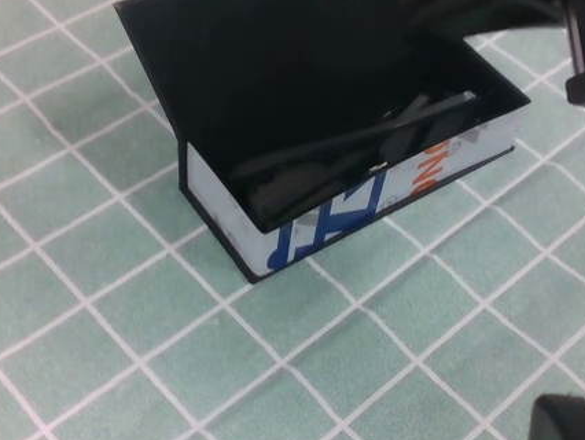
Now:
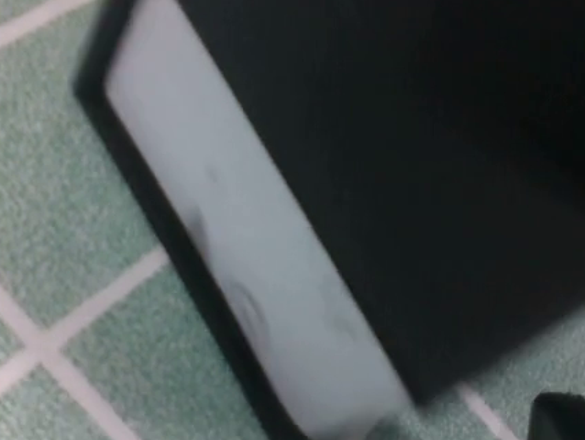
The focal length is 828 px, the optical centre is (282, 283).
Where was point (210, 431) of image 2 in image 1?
[226, 266]
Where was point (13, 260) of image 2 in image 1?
[171, 223]
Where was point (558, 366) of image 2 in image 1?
[365, 252]
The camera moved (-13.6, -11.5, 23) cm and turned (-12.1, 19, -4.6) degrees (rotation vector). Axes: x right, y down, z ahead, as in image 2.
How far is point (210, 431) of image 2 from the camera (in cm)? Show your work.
Same point in image 1: (226, 266)
Lens distortion: small
With the camera's turn undone = (226, 266) rotated by (12.1, -19, 4.6) degrees = (-65, 60)
Disparity in y = 60 - 431 = -371 px
Pixels from centre = 60 - 283 = -223 px
Depth = (focal length · move down - pixels from centre · move ahead) / disparity = (828 · (-11.5) - (-223) · 23) / (-371) = (-9522 - (-5129)) / (-371) = -4393 / (-371) = 11.8 cm
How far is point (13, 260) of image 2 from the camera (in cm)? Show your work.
Same point in image 1: (171, 223)
Lens distortion: small
With the camera's turn undone = (171, 223) rotated by (12.1, -19, 4.6) degrees = (-132, 1)
Disparity in y = 1 - 260 = -259 px
Pixels from centre = 1 - 283 = -282 px
Depth = (focal length · move down - pixels from centre · move ahead) / disparity = (828 · (-11.5) - (-282) · 23) / (-259) = (-9522 - (-6486)) / (-259) = -3036 / (-259) = 11.7 cm
